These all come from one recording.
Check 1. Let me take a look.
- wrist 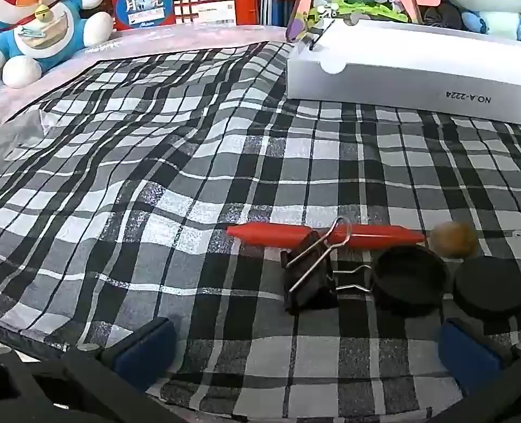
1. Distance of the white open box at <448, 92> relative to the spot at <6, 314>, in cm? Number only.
32.2
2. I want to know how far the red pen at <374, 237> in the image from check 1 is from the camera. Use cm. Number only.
17.9
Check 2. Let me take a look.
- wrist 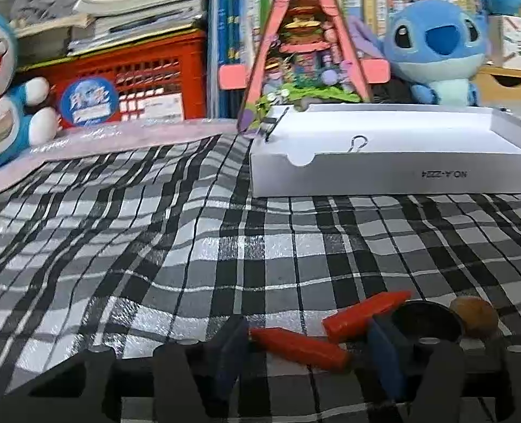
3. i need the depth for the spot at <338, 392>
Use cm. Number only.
13.7
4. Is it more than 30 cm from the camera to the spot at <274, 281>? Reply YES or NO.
NO
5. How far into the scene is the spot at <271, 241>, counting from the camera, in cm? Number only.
23.7
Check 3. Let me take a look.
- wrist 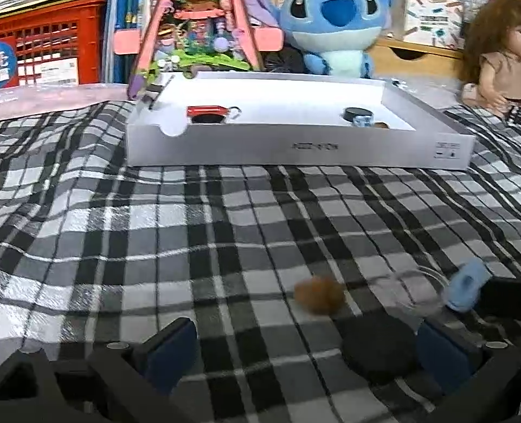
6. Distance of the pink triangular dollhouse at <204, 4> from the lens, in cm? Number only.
46.4
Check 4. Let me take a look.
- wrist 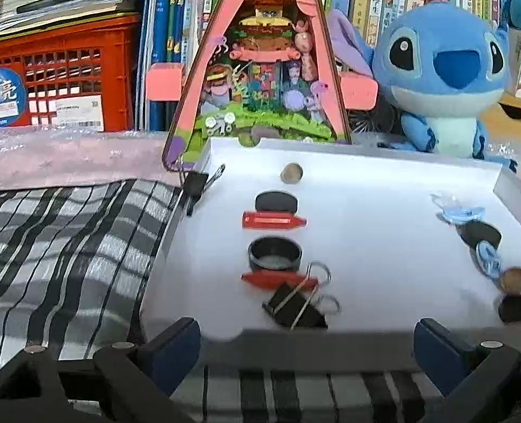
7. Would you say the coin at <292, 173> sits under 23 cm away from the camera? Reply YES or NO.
NO
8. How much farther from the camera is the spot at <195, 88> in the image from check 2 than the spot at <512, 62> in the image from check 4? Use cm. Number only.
12.1
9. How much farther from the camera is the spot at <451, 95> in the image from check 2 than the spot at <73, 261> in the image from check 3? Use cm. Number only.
28.5
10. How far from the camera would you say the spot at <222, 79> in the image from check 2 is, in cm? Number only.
52.5
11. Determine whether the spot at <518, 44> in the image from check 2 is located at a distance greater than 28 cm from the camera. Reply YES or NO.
YES
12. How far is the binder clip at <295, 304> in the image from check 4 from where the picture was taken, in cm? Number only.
21.5
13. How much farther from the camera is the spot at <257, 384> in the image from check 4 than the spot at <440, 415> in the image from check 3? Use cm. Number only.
11.9
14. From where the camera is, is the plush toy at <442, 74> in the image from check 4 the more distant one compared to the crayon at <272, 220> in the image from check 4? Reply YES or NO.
YES
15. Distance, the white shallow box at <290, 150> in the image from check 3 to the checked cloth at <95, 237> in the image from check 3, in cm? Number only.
16.0
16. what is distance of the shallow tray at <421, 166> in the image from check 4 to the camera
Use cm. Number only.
36.4
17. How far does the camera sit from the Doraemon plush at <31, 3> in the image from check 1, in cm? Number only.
44.8
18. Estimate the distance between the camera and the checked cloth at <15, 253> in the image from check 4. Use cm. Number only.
24.9
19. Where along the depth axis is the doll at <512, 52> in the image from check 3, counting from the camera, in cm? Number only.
54.1
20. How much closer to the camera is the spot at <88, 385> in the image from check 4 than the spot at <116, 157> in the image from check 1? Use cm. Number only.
17.0
